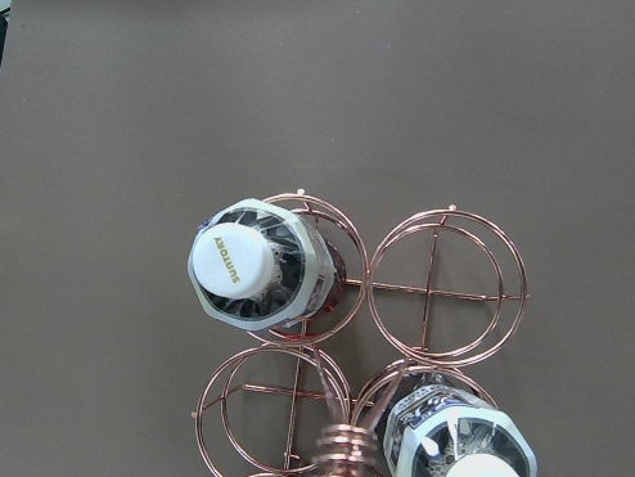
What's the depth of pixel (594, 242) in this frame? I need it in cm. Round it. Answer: The camera is 43cm from pixel (594, 242).
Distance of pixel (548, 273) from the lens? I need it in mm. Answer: Close to 435mm.
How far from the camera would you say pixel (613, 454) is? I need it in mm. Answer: The camera is 416mm from pixel (613, 454).
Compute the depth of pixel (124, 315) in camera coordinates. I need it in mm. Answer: Pixel (124, 315) sits about 465mm away.
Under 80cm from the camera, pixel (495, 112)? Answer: Yes
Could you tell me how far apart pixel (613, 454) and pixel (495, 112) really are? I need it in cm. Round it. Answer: Close to 26cm.
